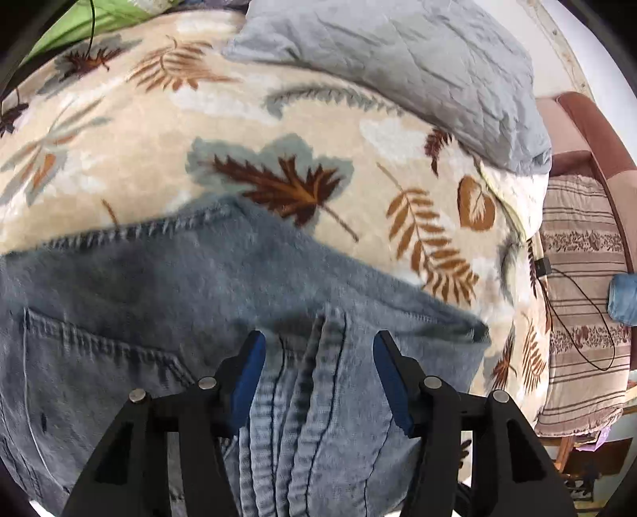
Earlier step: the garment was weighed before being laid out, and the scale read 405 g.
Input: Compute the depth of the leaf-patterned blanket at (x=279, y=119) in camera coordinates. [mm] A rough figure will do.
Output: 213 mm.
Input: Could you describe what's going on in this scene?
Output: A black two-armed gripper with blue tips is positioned over a pair of faded denim jeans spread on a bed. The bedding is cream with brown and grey leaves, and a grey quilted item lies at the top. Off to the right there is a brownish sofa with a striped, patterned cover.
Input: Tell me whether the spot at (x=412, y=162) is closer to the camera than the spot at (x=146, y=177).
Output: No.
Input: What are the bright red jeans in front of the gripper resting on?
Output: The jeans are actually a faded grey-blue, and they're resting on bedding with a leaf pattern.
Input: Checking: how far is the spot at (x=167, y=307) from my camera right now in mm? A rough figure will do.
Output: 110 mm.
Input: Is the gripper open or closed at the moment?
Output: The gripper is open, with a clear gap between its two blue-tipped fingers.
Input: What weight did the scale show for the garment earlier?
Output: The scale showed 405 g.
